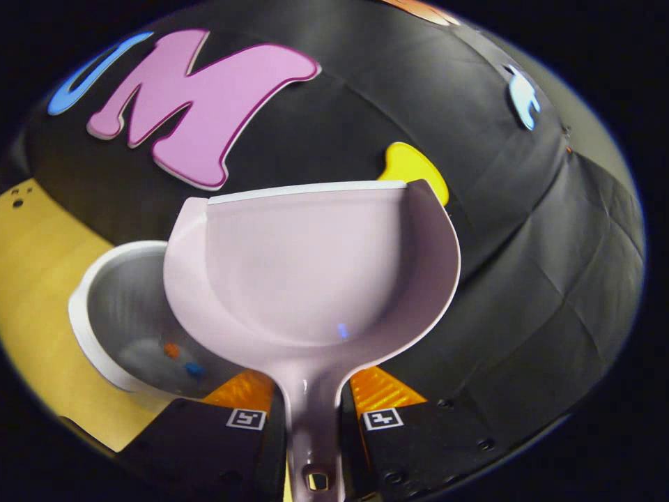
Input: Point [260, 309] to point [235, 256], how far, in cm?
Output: Roughly 5.2 cm.
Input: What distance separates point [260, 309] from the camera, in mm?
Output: The camera is 155 mm from point [260, 309].
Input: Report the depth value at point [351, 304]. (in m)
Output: 0.159 m.
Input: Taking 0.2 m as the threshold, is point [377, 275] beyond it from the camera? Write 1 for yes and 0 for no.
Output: 0
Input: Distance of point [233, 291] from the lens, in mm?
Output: Approximately 157 mm.
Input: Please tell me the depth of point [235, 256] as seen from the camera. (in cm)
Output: It's about 16.5 cm away.
